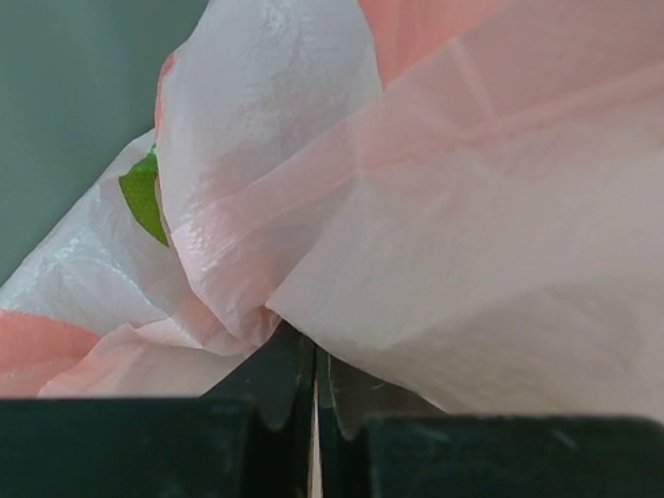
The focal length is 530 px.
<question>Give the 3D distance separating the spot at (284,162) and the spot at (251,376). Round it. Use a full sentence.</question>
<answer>As the crow flies, the spot at (284,162) to the spot at (251,376) is 0.08m.</answer>
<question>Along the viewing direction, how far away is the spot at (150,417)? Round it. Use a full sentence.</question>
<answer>The spot at (150,417) sits 0.03m from the camera.</answer>
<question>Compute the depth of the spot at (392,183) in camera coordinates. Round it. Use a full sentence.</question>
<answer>The depth of the spot at (392,183) is 0.15m.</answer>
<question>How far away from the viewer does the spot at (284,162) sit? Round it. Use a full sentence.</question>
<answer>The spot at (284,162) appears at a camera distance of 0.15m.</answer>
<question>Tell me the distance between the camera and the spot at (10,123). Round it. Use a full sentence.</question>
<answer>Judging by eye, the spot at (10,123) is 0.12m from the camera.</answer>
